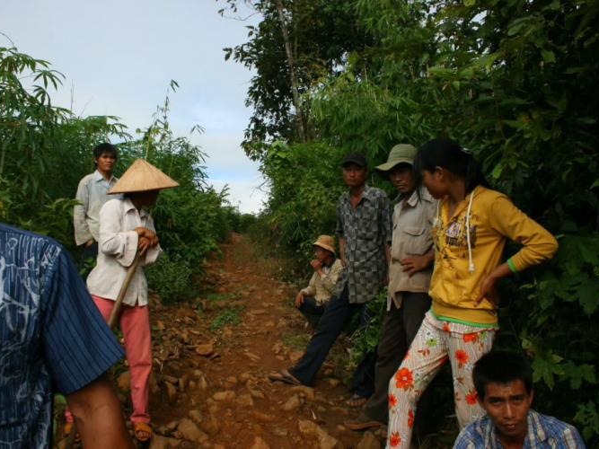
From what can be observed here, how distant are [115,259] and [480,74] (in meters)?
2.42

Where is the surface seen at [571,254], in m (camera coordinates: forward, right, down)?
(2.15, 1.15, 0.13)

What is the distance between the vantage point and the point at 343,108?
551 cm

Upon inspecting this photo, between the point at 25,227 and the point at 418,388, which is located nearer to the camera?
the point at 418,388

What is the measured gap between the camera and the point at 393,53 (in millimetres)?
2507

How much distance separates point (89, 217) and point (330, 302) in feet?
8.52

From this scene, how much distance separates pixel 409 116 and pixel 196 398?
3408 millimetres

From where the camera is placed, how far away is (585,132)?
7.11ft

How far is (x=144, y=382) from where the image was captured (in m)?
3.23

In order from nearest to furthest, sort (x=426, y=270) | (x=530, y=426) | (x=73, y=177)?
(x=530, y=426) → (x=426, y=270) → (x=73, y=177)

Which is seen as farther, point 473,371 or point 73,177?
point 73,177

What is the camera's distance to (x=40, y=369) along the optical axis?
1204 millimetres

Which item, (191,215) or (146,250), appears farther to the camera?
(191,215)

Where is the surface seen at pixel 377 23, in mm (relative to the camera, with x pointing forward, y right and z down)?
(6855, 1061, -2731)

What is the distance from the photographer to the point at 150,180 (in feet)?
11.1

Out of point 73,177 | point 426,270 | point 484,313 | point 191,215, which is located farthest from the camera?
point 191,215

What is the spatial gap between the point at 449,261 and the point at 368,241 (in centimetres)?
150

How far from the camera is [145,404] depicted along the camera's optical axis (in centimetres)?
323

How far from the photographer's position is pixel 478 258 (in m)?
2.38

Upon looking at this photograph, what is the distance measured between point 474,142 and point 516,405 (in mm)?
1373

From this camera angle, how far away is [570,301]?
6.96 ft

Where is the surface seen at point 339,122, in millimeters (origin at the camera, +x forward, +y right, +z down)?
(5629, 441, -1141)

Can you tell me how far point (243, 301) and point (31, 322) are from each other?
5.64 metres
